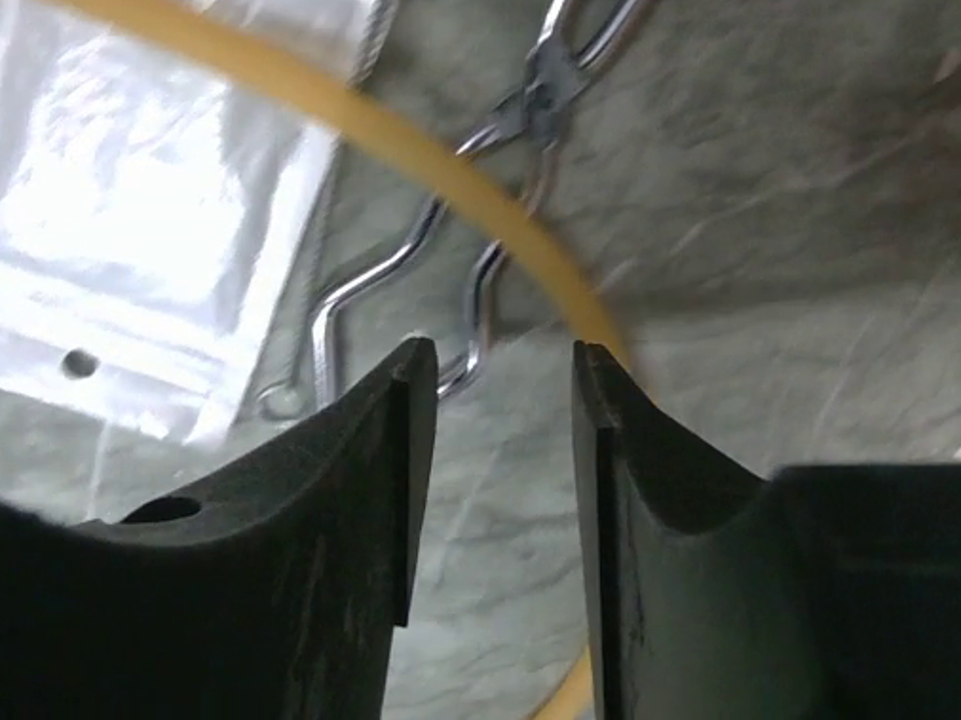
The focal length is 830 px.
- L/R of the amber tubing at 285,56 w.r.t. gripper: Left.
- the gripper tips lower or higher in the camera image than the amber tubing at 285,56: Lower.
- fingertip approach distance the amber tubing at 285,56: 3cm.
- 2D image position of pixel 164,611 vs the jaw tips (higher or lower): Lower.
